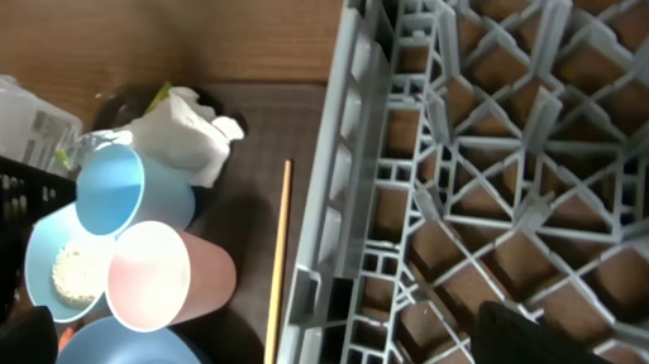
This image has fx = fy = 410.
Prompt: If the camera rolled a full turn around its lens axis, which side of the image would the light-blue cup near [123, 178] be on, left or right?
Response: left

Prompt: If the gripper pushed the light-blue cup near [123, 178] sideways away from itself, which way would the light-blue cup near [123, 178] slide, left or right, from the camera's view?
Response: left

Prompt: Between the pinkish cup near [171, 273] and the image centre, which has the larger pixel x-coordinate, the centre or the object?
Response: the centre

